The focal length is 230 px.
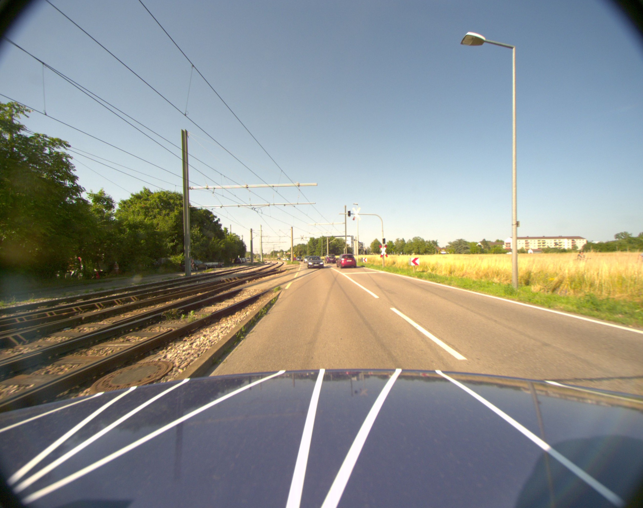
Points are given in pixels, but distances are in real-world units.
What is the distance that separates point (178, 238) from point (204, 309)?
34.4m

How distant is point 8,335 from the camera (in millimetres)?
5241

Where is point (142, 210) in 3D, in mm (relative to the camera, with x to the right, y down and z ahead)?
(-26910, -6805, 33619)

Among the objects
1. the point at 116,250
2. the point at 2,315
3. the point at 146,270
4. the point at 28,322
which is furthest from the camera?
the point at 146,270

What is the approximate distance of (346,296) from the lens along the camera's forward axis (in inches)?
338

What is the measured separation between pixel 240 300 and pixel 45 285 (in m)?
15.5

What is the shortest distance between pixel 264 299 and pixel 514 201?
9.44 metres

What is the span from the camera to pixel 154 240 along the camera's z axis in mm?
26592

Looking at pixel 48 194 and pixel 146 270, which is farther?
pixel 146 270

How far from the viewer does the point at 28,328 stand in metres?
5.54

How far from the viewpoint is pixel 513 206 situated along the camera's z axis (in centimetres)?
758

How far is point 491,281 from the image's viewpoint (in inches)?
397

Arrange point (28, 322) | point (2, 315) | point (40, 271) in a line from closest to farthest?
point (28, 322) → point (2, 315) → point (40, 271)

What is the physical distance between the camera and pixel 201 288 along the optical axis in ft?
39.3

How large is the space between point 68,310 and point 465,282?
1558cm

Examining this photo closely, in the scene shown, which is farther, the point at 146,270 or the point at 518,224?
the point at 146,270

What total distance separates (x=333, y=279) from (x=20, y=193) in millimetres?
16001

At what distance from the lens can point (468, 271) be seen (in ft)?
38.9

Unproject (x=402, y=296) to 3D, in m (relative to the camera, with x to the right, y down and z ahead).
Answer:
(2.92, 1.46, 8.25)

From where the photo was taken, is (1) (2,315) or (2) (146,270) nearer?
(1) (2,315)

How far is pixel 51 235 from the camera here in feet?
44.0

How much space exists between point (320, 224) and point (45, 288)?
115 ft

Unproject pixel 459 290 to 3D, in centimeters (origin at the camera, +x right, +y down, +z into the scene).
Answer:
(564, 139, 934)
